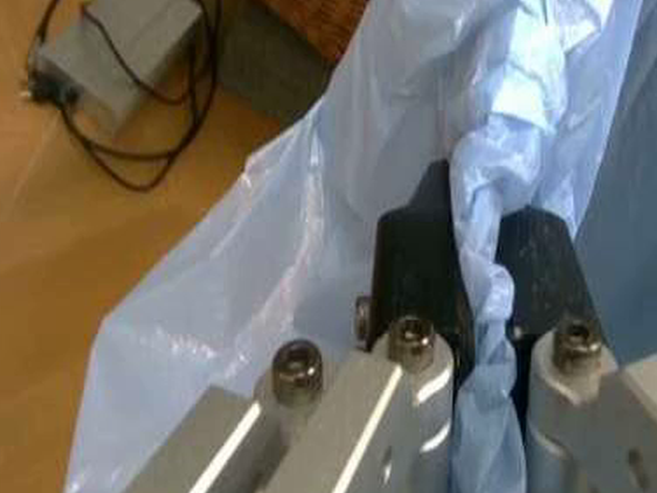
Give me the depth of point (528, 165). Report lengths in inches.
3.9
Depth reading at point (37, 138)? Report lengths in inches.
34.0
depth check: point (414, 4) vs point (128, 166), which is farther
point (128, 166)
